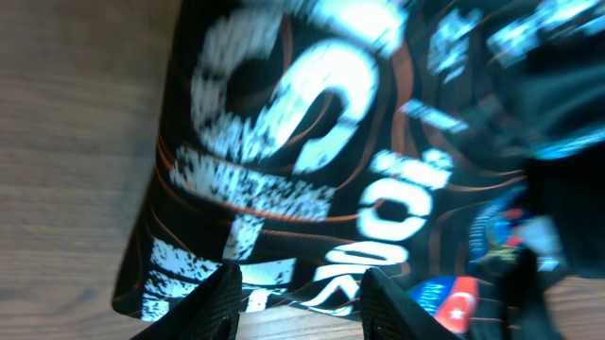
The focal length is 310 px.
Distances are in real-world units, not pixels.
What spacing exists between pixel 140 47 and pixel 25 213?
0.307 feet

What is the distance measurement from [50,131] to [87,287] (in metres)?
0.090

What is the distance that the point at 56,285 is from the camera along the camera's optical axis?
156 mm

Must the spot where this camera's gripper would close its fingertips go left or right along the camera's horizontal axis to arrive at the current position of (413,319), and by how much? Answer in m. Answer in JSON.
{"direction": "right", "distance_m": 0.023}

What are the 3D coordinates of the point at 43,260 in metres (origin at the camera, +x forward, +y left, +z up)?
(0.147, 0.126, -0.043)

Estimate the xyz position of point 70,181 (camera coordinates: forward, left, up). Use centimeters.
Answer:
(12.7, 9.7, -0.5)

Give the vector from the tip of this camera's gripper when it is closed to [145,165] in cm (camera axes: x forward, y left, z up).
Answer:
(3.2, 6.5, 3.6)

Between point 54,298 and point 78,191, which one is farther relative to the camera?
point 54,298

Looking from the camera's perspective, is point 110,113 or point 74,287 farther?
point 74,287

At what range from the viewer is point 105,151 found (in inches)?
4.79

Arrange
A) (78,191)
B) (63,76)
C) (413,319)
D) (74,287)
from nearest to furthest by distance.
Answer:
(413,319) < (63,76) < (78,191) < (74,287)

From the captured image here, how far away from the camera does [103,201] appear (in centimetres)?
13.4

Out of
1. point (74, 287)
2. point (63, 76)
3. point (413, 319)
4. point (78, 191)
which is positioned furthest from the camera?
point (74, 287)

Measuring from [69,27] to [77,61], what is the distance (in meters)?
0.011

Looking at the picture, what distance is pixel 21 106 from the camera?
0.358 ft

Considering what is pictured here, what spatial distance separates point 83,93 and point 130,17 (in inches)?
1.33

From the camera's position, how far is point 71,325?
173 mm

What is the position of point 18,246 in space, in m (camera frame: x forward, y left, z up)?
(0.141, 0.132, -0.035)

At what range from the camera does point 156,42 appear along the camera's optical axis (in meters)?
0.103

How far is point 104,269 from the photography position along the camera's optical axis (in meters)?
0.155

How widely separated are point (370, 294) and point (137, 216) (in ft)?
0.363

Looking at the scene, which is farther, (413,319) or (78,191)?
(78,191)

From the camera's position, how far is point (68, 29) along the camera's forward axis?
0.098 meters

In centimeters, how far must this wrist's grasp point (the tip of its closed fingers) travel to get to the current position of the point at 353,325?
13.2

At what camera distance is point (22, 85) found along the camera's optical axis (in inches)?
4.16

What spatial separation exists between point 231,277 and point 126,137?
7.4 centimetres

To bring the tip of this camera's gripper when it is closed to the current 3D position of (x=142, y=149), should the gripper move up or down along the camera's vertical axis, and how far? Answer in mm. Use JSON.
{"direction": "up", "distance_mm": 42}
